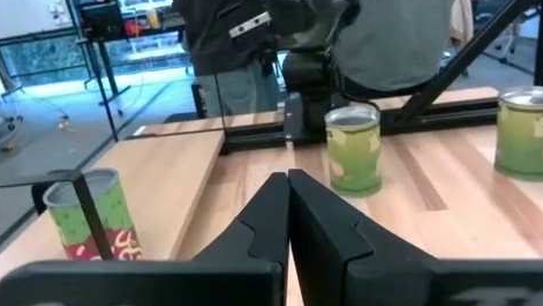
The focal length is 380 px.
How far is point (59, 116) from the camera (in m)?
3.86
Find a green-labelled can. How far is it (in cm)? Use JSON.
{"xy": [532, 105], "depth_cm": 42.5}
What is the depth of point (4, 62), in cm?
389.8
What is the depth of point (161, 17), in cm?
360.5
